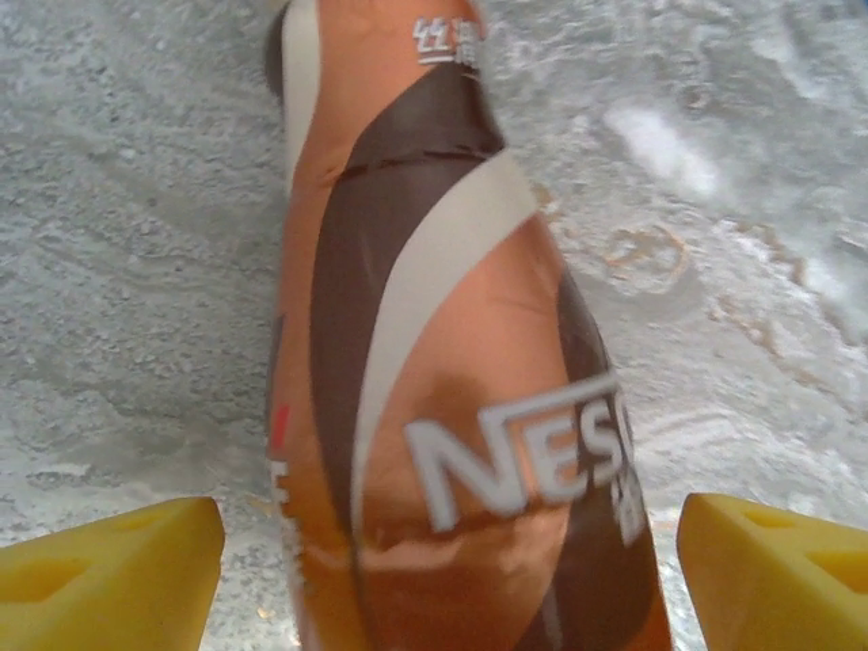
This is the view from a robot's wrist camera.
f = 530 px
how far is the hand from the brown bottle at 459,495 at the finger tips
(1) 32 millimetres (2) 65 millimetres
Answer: 1
